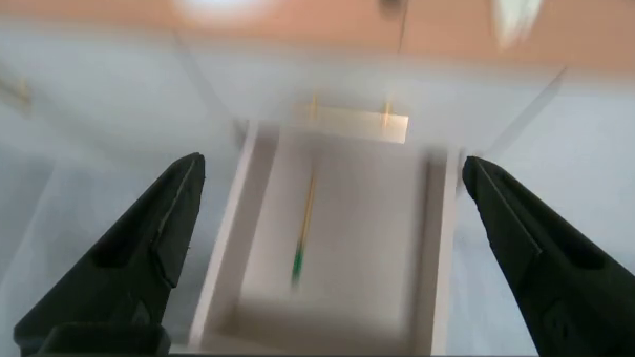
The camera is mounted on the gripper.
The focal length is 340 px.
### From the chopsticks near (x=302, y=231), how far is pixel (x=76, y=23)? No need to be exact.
47 cm

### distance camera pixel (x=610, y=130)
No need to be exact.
37 cm

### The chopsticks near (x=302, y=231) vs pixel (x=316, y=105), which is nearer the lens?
pixel (x=316, y=105)

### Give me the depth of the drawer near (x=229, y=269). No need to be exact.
59 cm

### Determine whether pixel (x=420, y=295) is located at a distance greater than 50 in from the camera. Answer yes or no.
no

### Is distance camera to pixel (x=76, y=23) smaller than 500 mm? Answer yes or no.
yes

